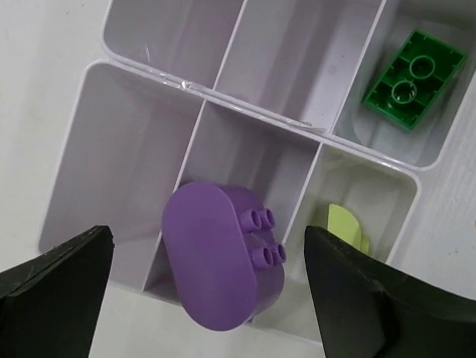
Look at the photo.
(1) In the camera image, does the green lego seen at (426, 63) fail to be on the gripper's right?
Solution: No
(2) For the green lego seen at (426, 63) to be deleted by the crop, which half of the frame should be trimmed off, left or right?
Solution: Right
